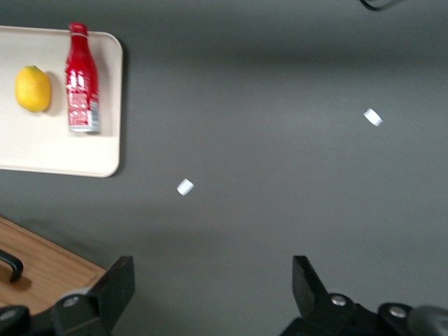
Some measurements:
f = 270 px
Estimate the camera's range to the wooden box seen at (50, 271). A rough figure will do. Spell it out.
four hundred sixty-nine millimetres
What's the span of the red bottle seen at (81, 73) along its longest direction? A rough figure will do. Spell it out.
one hundred ninety millimetres
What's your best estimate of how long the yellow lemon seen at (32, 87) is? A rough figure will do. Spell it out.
eighty-one millimetres
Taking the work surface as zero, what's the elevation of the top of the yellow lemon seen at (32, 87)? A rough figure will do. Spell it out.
fifty millimetres
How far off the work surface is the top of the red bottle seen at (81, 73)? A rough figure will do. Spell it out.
thirty-eight millimetres
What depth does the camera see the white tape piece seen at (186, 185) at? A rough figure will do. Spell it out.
five hundred twenty-three millimetres
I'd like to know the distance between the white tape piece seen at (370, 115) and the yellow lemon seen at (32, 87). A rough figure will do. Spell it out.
six hundred sixteen millimetres
